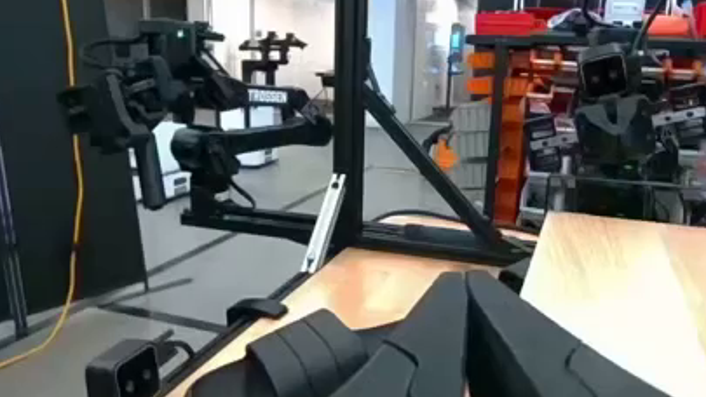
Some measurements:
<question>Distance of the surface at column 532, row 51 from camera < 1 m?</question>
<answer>No</answer>
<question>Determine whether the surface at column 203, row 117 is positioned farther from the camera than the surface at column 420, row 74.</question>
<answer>No</answer>
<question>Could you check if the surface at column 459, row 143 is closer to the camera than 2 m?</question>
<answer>No</answer>
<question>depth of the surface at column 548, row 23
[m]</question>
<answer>About 2.19 m</answer>
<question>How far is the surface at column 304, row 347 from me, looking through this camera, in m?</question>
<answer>About 0.44 m</answer>
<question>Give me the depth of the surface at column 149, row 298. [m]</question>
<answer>About 2.51 m</answer>
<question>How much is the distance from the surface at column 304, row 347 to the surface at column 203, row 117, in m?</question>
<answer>About 0.58 m</answer>
